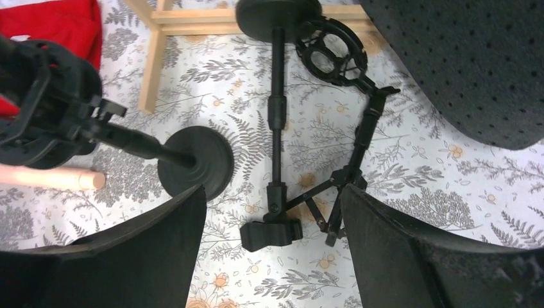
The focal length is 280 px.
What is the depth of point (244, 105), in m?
0.398
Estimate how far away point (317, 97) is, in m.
0.383
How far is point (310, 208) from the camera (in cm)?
33.3
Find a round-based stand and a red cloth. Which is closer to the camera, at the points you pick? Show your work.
Round-based stand: at (263, 15), depth ≈ 33.5 cm
Red cloth: at (63, 22), depth ≈ 44.9 cm
Compare the depths: 33.5 < 44.9
Answer: round-based stand
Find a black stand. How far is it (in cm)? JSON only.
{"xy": [59, 125], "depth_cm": 21.5}
